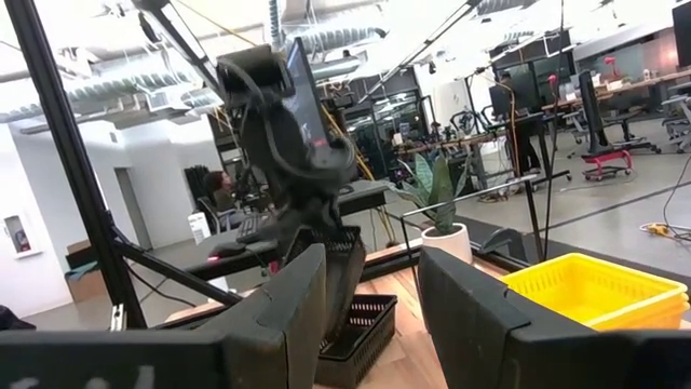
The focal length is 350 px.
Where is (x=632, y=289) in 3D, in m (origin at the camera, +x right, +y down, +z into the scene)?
(0.301, 0.096, 0.362)

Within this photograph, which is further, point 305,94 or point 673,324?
point 305,94

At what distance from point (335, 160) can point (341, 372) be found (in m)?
0.256

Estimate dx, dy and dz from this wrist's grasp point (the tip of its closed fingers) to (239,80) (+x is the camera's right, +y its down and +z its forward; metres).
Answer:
(-0.129, -0.150, 0.285)

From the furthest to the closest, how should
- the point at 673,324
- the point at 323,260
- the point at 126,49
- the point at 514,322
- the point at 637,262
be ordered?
the point at 126,49 → the point at 637,262 → the point at 673,324 → the point at 323,260 → the point at 514,322

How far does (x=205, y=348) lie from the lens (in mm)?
34

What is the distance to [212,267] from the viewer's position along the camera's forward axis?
1073 mm

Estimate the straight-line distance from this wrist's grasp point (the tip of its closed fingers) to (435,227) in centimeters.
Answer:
67.3

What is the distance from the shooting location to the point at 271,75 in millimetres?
406

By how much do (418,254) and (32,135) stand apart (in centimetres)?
518.7

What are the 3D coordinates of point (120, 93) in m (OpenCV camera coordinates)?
(-2.617, -1.212, 4.055)

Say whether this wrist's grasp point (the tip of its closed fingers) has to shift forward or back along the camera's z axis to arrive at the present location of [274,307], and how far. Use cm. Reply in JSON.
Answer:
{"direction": "back", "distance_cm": 4.4}

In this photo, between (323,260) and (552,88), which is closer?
(323,260)

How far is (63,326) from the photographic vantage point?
343.7 centimetres

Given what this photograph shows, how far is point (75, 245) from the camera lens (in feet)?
13.971

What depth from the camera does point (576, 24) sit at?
4.694 metres

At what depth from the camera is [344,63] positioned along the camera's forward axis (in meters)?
4.961

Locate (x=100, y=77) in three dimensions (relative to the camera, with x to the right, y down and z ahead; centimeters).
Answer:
(-267.2, -131.7, 380.5)

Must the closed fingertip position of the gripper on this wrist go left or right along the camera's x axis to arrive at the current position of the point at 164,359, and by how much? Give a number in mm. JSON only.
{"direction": "left", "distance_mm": 28}

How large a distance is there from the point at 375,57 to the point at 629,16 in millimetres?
3203

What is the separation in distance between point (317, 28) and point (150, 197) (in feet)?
10.748

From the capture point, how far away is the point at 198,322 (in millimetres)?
763

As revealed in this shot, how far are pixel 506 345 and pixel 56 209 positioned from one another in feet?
17.761

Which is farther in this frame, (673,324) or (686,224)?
(686,224)

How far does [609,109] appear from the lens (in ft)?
15.463

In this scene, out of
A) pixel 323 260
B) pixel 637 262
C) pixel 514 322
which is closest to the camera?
pixel 514 322

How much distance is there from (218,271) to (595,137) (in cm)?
471.6
